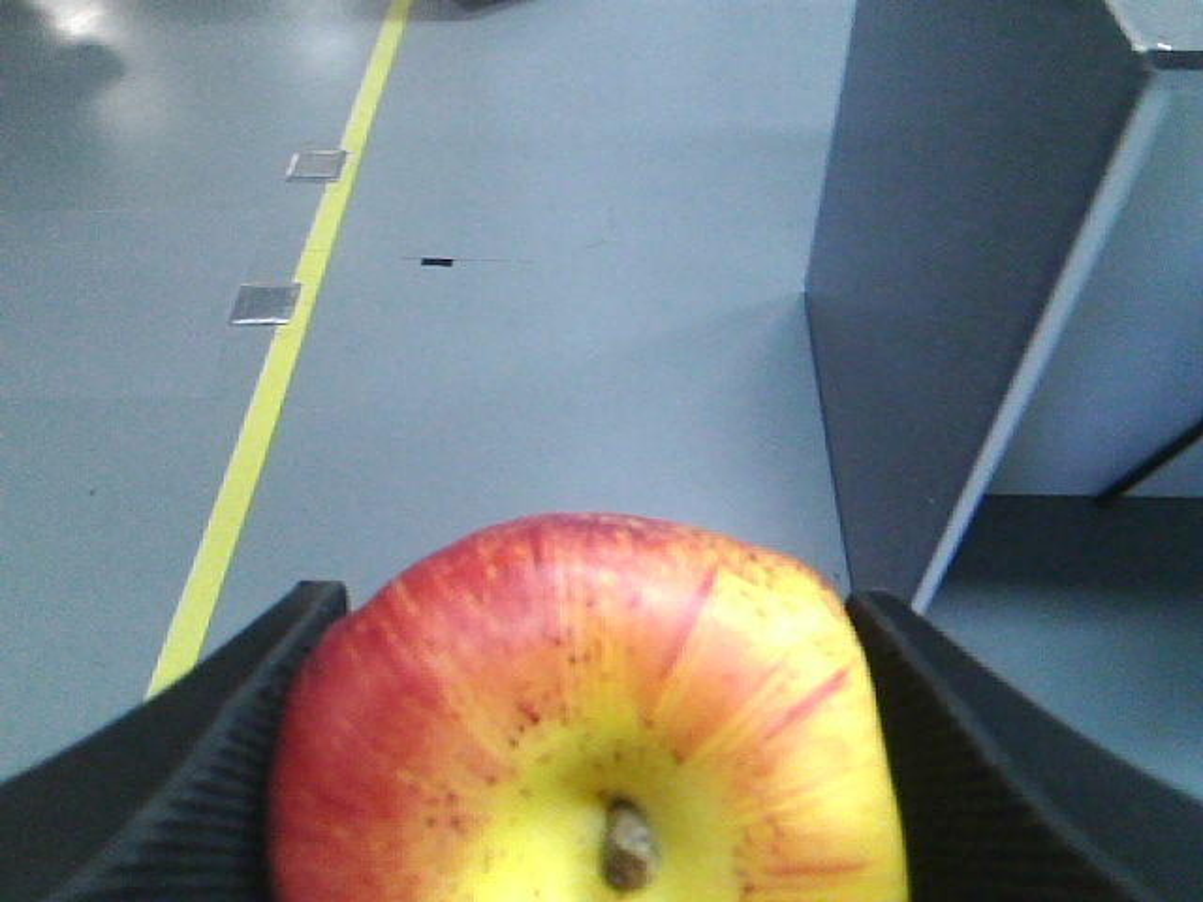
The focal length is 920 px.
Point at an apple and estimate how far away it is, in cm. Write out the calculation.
Position in the image: (587, 705)
Endpoints: (286, 707), (874, 707)
Size in pixels = 874 - 286 = 588 px
Physical size: about 6.7 cm
Distance from the camera = focal length * physical size / size in pixels = 920 * 6.7 / 588 = 10.5 cm
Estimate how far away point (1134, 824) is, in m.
0.079
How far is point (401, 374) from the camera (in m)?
1.680
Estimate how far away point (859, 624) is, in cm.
11.9
